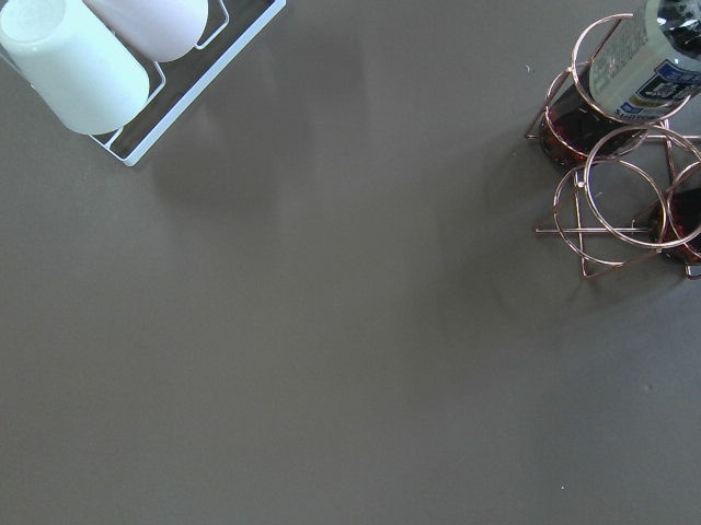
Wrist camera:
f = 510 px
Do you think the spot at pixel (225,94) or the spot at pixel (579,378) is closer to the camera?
spot at pixel (579,378)

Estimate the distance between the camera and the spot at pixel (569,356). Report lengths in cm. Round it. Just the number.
42

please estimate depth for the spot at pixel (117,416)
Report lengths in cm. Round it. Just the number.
43

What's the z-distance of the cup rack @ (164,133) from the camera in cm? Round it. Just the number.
48

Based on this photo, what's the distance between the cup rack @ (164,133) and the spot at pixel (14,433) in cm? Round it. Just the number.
29

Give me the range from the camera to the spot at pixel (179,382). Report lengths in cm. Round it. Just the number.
43

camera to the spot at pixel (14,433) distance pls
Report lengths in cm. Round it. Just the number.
42

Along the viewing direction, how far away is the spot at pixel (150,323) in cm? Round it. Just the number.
44

